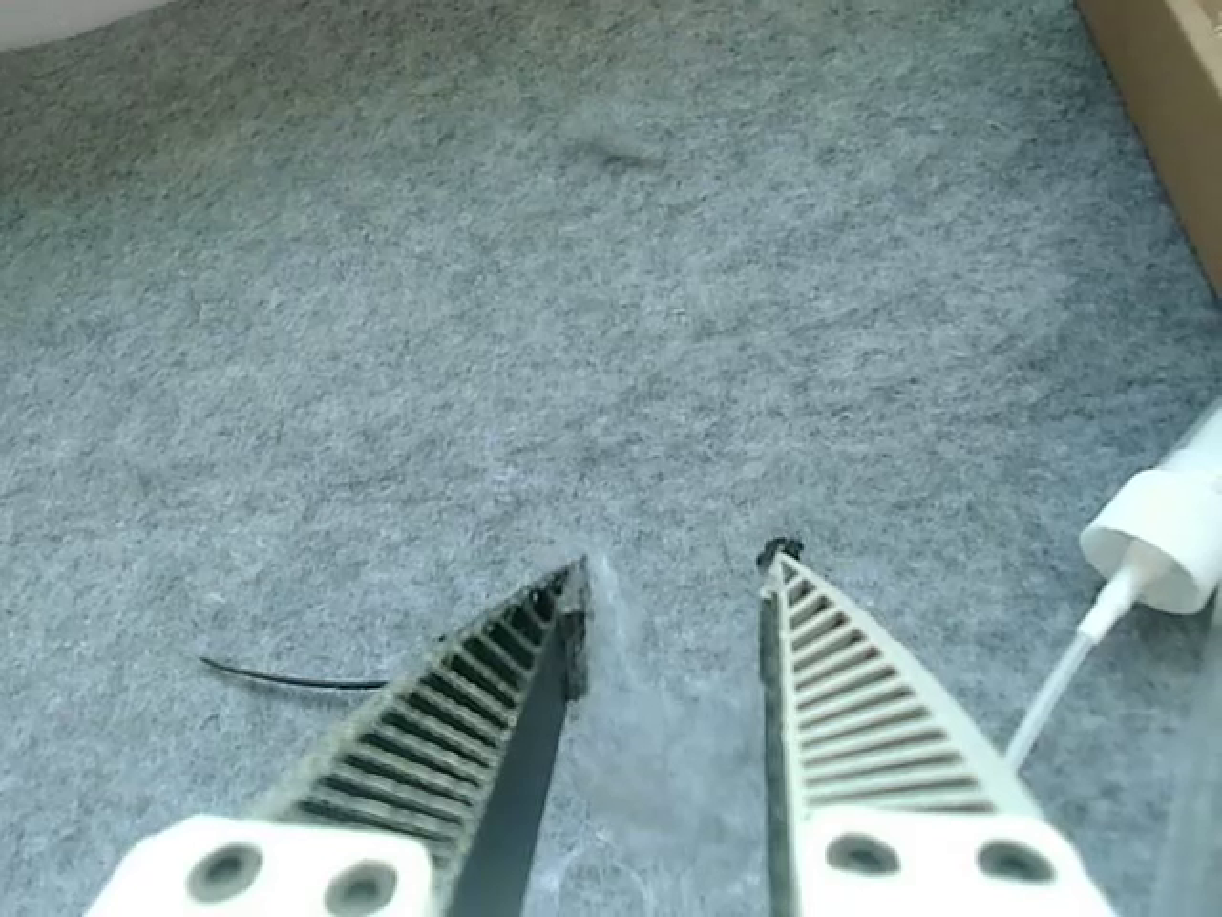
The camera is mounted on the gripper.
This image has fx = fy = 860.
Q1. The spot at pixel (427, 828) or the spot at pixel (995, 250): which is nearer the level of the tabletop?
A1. the spot at pixel (995, 250)

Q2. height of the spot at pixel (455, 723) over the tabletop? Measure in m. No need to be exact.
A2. 0.10 metres

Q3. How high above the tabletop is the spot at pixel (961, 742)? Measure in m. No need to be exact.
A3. 0.09 metres

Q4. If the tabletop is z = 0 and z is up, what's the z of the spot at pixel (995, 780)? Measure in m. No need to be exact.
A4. 0.09 metres

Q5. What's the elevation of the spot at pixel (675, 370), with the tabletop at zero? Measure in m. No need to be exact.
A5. 0.00 metres

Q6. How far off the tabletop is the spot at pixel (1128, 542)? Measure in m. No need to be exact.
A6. 0.02 metres

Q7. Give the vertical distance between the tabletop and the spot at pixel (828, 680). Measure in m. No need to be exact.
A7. 0.08 metres

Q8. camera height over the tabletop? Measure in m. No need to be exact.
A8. 0.19 metres

